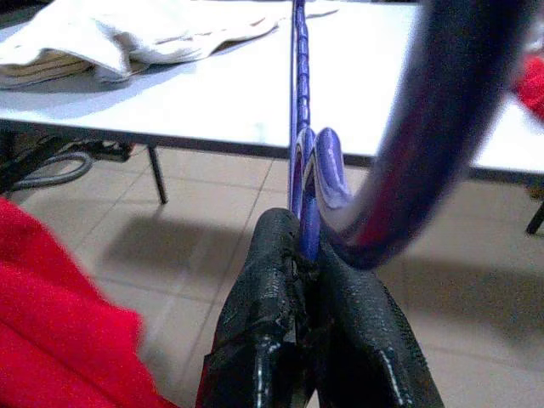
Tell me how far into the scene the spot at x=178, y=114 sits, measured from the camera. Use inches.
13.7 inches, roughly.
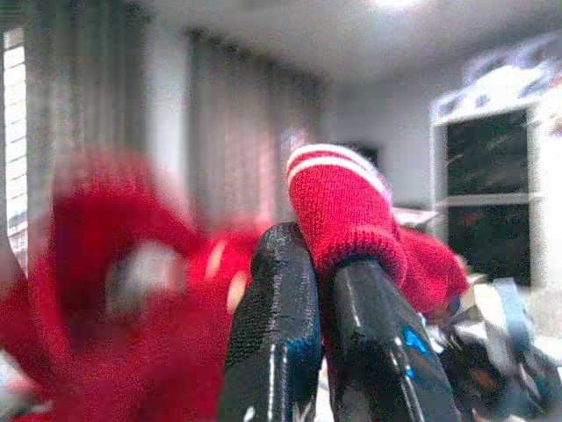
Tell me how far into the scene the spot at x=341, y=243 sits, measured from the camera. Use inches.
2.8 inches, roughly.
